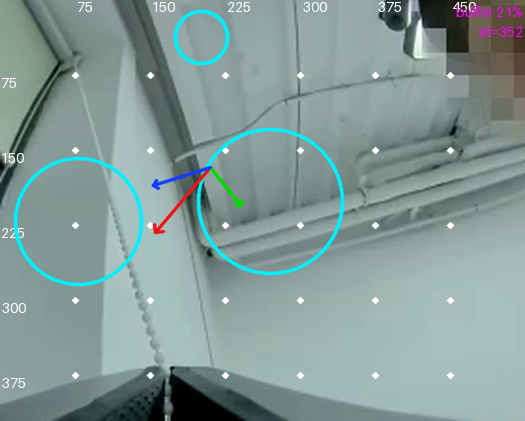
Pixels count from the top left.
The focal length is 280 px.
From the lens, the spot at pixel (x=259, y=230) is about 1.6 meters away.
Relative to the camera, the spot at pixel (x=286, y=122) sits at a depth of 1.7 meters.
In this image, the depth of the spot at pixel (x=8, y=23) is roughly 0.4 meters.
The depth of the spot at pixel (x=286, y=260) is 2.1 meters.
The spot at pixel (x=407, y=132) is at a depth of 2.0 meters.
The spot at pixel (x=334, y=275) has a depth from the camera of 2.0 meters.
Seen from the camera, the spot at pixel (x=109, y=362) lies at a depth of 0.2 meters.
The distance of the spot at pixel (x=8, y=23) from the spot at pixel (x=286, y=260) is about 2.0 meters.
